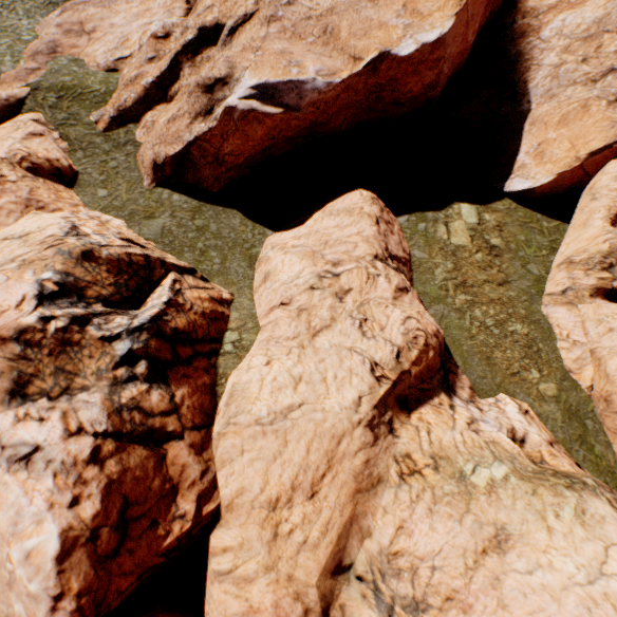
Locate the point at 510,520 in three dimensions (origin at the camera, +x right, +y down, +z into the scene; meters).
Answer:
(6.98, 7.32, 11.90)

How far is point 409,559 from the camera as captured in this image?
12.6 metres

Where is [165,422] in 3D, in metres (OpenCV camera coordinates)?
(-5.49, 4.35, 12.90)

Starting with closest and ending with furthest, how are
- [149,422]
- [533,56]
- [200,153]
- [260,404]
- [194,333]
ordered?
[149,422], [260,404], [194,333], [200,153], [533,56]

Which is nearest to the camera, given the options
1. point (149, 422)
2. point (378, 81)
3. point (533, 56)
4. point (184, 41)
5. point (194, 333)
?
point (149, 422)

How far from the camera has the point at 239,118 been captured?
2029 centimetres

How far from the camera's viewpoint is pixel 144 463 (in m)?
12.2

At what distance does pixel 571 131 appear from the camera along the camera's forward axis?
2556 centimetres

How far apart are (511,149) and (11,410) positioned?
35967 mm

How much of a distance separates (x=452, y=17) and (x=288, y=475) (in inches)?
1206

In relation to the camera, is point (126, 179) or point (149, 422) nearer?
point (149, 422)

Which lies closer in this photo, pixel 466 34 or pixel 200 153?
pixel 200 153

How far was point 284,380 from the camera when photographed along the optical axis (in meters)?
15.2

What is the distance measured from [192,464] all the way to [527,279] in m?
23.0

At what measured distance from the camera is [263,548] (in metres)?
12.3

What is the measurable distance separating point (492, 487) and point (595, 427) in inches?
383

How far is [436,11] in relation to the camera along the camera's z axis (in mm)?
24125

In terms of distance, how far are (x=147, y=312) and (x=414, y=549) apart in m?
14.0

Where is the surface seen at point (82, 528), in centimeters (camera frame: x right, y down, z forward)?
(-678, 661, 1011)

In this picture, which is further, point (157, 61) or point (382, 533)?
point (157, 61)

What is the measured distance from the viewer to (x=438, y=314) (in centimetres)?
2050

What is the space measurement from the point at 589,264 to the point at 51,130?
3763 centimetres

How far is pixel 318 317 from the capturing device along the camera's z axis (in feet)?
54.8
